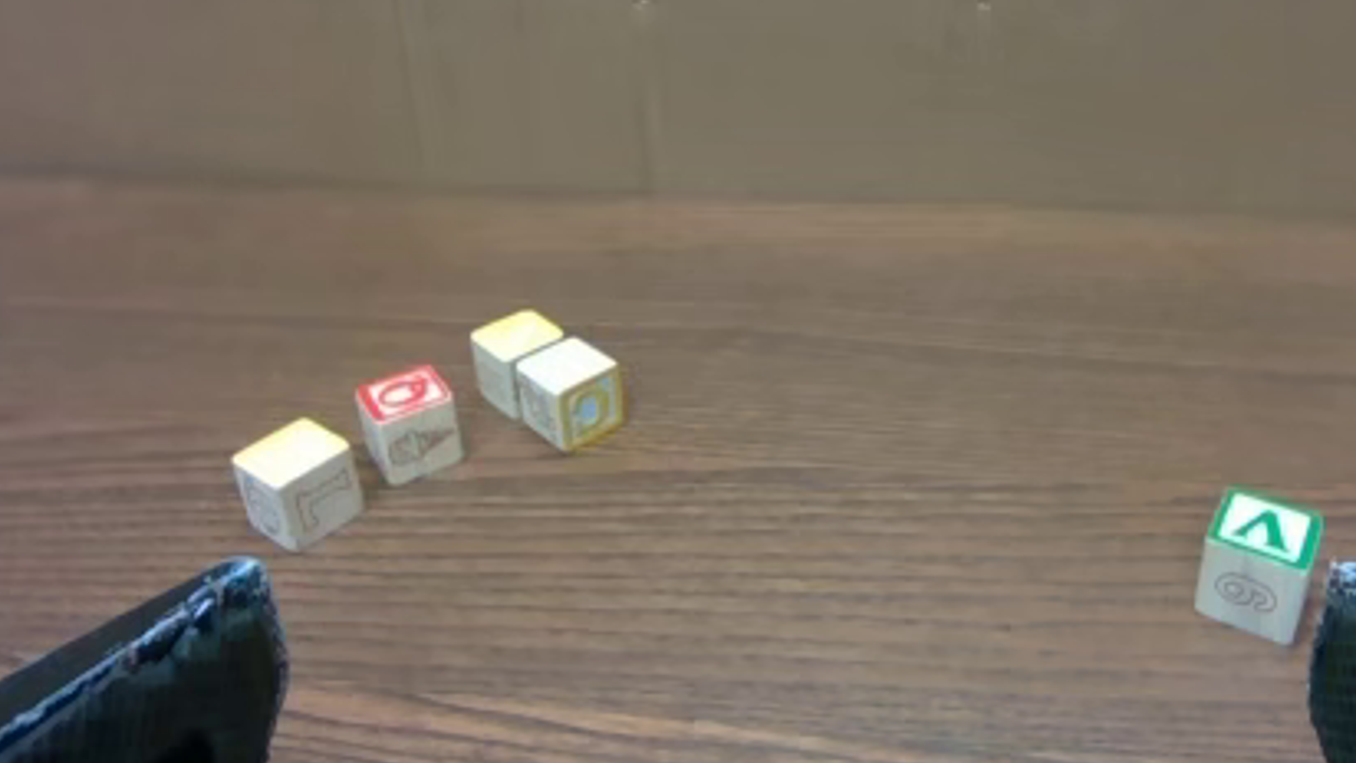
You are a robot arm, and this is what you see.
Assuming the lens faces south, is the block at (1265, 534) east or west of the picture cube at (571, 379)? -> West.
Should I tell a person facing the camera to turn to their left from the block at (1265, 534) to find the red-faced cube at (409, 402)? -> No.
